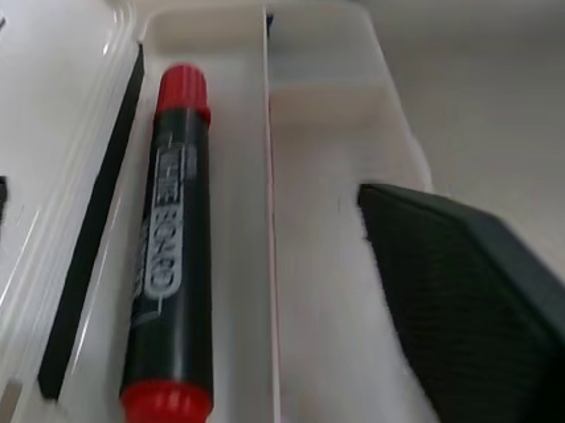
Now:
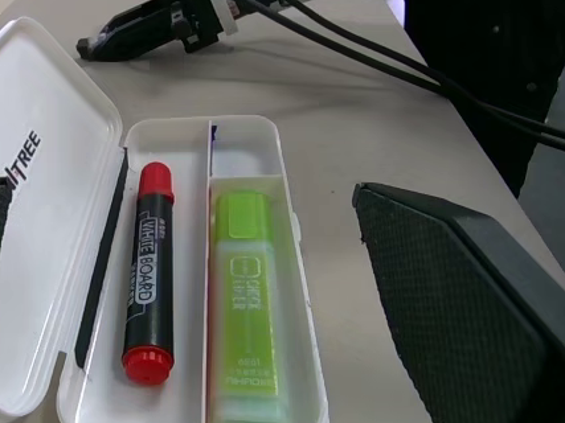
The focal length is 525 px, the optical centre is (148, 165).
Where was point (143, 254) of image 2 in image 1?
[161, 205]
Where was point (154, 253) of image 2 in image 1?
[178, 203]
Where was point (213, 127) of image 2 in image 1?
[269, 18]
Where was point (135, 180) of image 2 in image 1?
[152, 91]
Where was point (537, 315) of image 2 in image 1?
on the gripper
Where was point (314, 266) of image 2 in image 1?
hidden
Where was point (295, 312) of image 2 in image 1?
hidden
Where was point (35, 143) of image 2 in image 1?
out of view
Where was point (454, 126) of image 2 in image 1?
out of view
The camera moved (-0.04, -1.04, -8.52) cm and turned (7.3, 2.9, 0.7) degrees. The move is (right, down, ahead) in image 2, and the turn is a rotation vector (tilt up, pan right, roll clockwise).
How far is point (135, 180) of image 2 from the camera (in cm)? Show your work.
In image 1: (152, 91)
Lens distortion: small
With the camera's turn undone = (152, 91) rotated by (-7.3, -2.9, -0.7) degrees = (125, 158)
Disparity in y = 158 - 180 = -22 px
Pixels from centre = 158 - 165 = -7 px
Depth = (focal length * move down - pixels from centre * move ahead) / disparity = (525 * (-1.04) - (-7) * (-8.52)) / (-22) = (-546 - 59.64) / (-22) = -605.64 / (-22) = 27.5 cm
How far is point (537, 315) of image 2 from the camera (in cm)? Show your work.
In image 1: it moves with the camera, so can't triangulate
Depth by eye ≈ 5.8 cm
